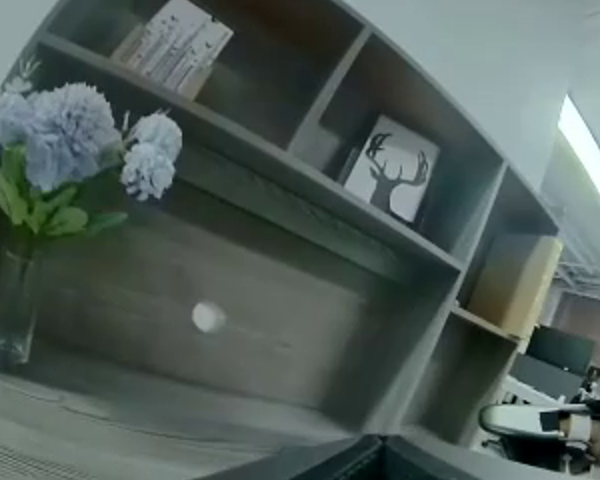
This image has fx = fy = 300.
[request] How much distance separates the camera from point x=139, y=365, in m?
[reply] 0.426 m
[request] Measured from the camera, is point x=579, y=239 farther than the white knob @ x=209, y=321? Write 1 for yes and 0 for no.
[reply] 1
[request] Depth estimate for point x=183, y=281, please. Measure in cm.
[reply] 44.6 cm
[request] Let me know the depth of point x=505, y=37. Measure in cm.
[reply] 60.9 cm
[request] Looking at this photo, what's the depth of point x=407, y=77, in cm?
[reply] 39.7 cm
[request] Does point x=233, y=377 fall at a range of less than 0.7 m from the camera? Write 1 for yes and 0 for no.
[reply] 1
